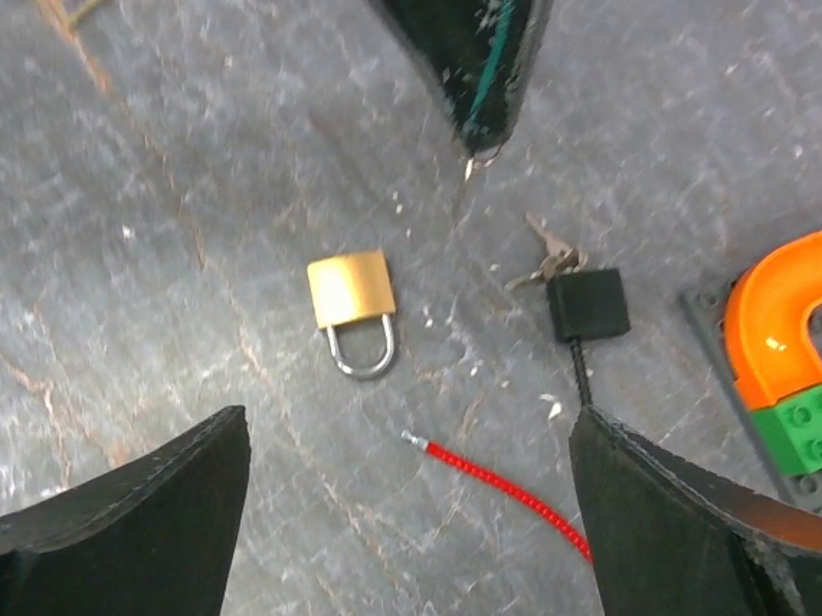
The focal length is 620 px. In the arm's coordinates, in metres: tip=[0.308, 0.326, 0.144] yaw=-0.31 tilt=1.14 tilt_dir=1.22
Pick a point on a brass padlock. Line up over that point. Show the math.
Brass padlock: at (350, 279)
Spot straight below the gripper: (384, 458)
Error right in the image ≈ -0.017 m
Error up in the image ≈ 0.081 m
Image right, in the arm's axes = (cos(yaw), sin(yaw)) = (cos(-0.31), sin(-0.31)) = (0.952, -0.305)
Image up, in the arm's axes = (-sin(yaw), cos(yaw)) = (0.305, 0.952)
Move = error right · image right + error up · image up = -0.017 · (0.952, -0.305) + 0.081 · (0.305, 0.952) = (0.009, 0.082) m
Target = tip + move = (0.308, 0.326) + (0.009, 0.082) = (0.317, 0.408) m
Length of the move = √(0.009² + 0.082²) = 0.082 m
Lined up before the move (within 0.02 m)? 0.082 ≥ 0.02, so no
